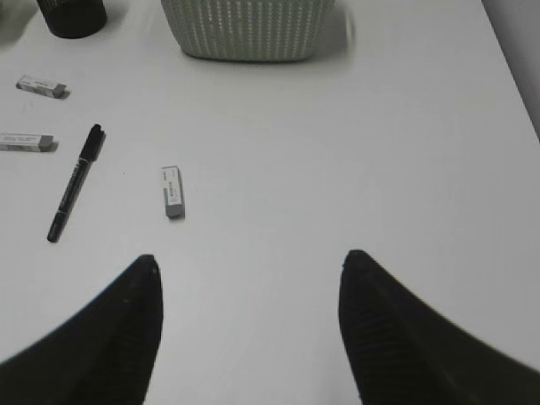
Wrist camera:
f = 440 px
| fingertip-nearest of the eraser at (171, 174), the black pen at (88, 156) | eraser |
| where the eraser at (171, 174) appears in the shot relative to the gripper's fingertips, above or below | above |
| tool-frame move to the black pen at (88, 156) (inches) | left 6, down 3, forward 13 |
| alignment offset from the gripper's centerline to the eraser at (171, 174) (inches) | left 3, down 3 |
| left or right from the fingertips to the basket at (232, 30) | left |
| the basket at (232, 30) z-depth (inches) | 19 |
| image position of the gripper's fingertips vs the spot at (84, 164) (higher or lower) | lower |
